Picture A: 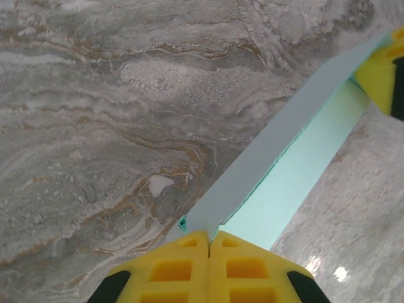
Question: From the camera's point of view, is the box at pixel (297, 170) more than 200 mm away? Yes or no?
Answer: No

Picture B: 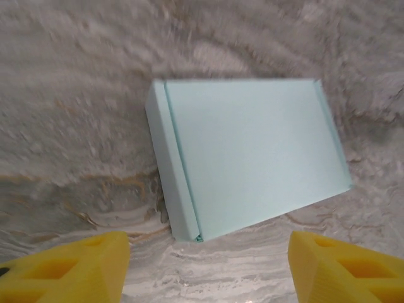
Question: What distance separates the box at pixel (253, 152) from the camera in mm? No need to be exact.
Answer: Approximately 173 mm

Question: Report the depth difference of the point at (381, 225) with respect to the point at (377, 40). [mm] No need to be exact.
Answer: Approximately -98 mm

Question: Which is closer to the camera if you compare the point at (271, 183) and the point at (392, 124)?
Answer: The point at (271, 183)

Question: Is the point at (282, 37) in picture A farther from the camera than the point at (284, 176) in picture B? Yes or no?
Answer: Yes

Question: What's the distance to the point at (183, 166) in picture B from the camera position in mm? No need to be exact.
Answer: Approximately 152 mm

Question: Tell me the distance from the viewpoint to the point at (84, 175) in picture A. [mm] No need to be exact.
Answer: Approximately 212 mm

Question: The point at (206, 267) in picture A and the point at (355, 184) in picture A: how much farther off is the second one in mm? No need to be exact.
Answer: Approximately 198 mm

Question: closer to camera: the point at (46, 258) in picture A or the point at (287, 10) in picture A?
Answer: The point at (46, 258) in picture A

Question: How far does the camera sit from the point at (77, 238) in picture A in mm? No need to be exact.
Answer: Approximately 194 mm

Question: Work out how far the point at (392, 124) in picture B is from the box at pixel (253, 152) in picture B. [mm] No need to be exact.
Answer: Approximately 281 mm

